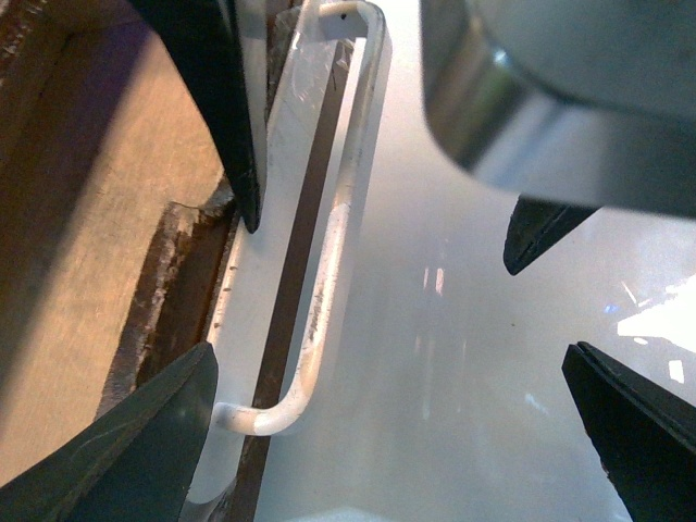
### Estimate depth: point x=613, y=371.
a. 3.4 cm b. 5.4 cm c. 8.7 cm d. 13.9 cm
c. 8.7 cm

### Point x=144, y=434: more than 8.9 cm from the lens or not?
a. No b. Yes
a. No

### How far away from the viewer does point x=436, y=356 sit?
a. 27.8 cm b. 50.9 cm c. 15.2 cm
a. 27.8 cm

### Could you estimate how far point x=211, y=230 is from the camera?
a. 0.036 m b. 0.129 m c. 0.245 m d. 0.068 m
b. 0.129 m

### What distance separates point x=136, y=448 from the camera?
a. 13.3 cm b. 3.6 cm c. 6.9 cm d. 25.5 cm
c. 6.9 cm

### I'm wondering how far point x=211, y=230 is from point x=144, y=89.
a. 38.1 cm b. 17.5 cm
b. 17.5 cm

